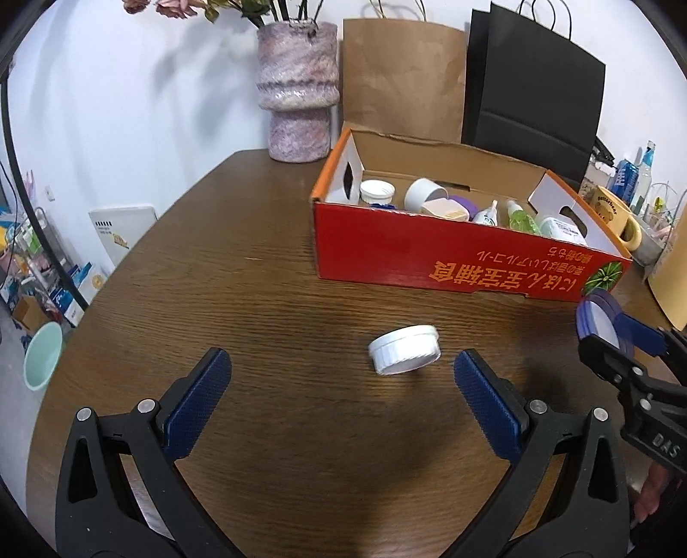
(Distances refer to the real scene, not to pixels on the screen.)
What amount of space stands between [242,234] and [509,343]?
263 mm

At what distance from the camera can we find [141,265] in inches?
8.59

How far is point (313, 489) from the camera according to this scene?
0.101 m

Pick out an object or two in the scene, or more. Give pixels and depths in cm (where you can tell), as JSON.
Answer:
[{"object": "black paper bag", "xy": [533, 86], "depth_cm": 24.7}, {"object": "white ribbed cap", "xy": [405, 349], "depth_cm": 12.9}, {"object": "box", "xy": [451, 258], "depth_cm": 17.8}, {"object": "lid", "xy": [599, 316]}, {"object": "brown paper bag", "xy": [404, 77], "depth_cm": 32.4}, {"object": "purple vase", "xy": [296, 86], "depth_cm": 30.4}]

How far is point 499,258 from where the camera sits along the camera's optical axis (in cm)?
17.1

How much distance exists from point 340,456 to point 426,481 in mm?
50

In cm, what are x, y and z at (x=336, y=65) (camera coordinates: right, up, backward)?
(-0.8, 32.2, -32.0)

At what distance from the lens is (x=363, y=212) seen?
161mm

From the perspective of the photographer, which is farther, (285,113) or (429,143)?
(285,113)

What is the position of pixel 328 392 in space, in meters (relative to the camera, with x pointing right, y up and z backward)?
(-0.008, -0.071, -0.145)

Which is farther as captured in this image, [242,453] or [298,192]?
[298,192]

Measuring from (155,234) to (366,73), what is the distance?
1.271ft

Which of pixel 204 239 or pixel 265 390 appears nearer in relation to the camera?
pixel 265 390

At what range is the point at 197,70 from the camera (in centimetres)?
36.7

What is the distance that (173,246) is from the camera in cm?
24.2

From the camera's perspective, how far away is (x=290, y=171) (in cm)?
37.5

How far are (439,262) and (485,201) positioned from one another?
9.00 inches

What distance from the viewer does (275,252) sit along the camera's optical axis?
0.236m
